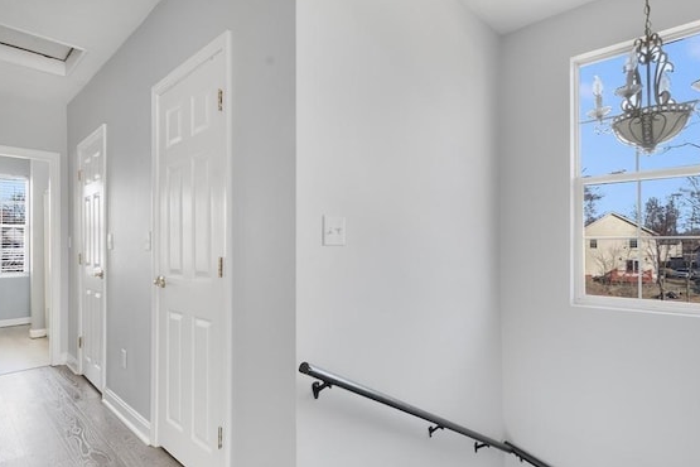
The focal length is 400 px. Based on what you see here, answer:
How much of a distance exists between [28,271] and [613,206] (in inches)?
297

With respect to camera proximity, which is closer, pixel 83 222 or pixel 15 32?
pixel 15 32

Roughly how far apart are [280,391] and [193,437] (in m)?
0.92

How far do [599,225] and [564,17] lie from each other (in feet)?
4.37

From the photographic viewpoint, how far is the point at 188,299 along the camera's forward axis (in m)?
2.19

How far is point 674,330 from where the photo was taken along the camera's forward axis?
89.3 inches

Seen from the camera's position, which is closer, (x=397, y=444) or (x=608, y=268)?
(x=397, y=444)

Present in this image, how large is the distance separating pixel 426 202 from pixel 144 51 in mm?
2190

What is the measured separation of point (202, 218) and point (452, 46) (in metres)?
1.76

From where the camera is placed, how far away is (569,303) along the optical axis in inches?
103

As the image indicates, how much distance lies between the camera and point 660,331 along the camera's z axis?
7.58 ft

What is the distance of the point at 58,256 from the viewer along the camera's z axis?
4.16 metres

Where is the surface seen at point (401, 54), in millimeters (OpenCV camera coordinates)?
(259, -907, 2097)

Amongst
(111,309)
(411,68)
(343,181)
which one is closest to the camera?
(343,181)

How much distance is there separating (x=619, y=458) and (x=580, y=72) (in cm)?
236

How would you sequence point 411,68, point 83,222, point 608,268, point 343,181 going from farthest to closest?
point 83,222 > point 608,268 > point 411,68 > point 343,181

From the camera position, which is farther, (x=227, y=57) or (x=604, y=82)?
(x=604, y=82)

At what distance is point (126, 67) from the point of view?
298cm

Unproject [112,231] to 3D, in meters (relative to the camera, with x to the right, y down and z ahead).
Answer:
(-1.88, -0.01, 3.10)

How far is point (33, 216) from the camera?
5.87 metres

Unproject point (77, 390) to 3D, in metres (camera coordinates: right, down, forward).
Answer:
(-2.39, 1.37, 3.38)

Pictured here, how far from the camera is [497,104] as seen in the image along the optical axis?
9.42 ft

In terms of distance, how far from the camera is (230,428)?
6.11ft
